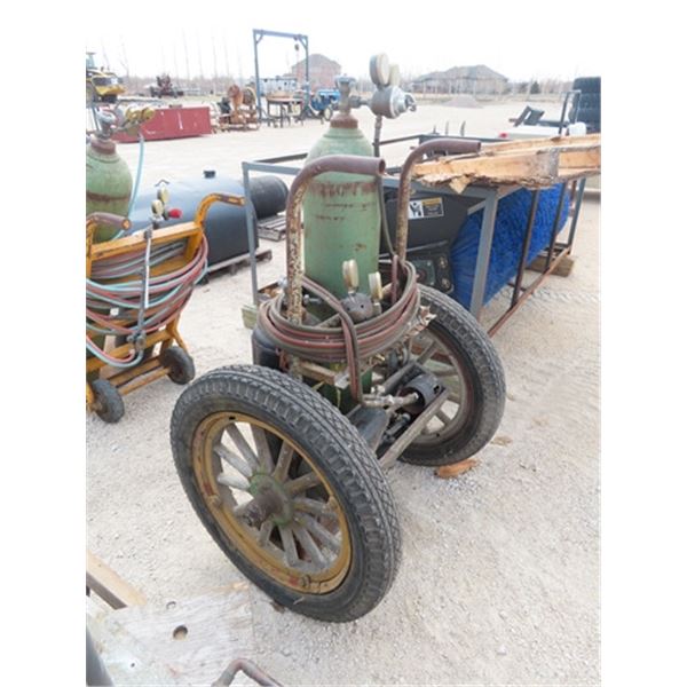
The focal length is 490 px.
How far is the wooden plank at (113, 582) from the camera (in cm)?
158.2
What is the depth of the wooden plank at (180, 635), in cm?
107.1
